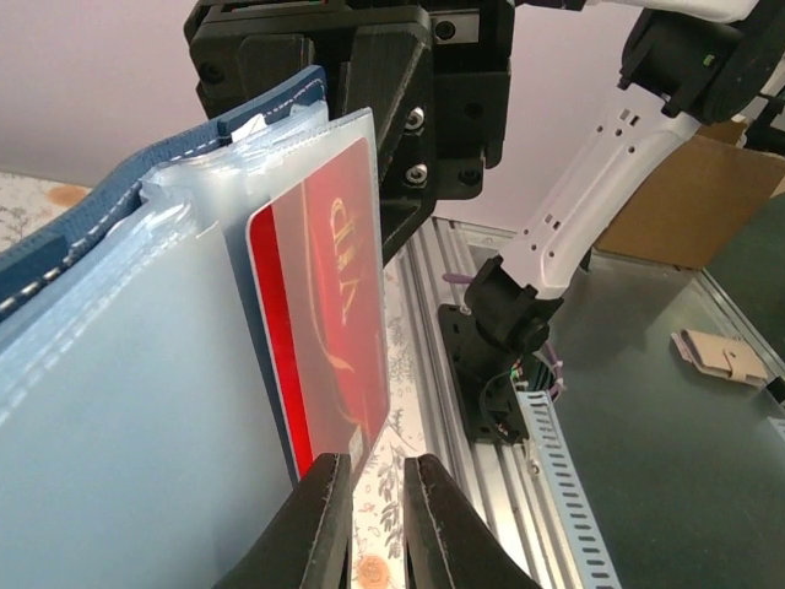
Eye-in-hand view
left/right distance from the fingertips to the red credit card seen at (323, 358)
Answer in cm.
Just about 1.2cm to the left.
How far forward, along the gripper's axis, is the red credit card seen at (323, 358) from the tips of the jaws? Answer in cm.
Looks like 2.3cm.
